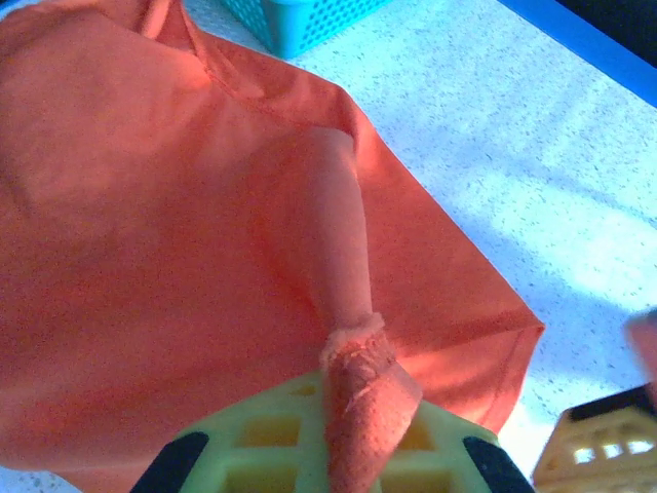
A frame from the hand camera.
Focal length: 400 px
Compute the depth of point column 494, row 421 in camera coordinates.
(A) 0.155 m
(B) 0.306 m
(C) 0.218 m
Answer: (B) 0.306 m
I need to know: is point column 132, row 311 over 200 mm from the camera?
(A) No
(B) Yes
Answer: (B) Yes
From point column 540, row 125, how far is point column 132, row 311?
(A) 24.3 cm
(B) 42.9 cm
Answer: (B) 42.9 cm
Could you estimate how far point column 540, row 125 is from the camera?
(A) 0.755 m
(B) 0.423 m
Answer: (B) 0.423 m
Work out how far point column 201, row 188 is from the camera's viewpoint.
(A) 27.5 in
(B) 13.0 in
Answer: (B) 13.0 in
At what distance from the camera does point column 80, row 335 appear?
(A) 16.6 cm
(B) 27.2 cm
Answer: (B) 27.2 cm
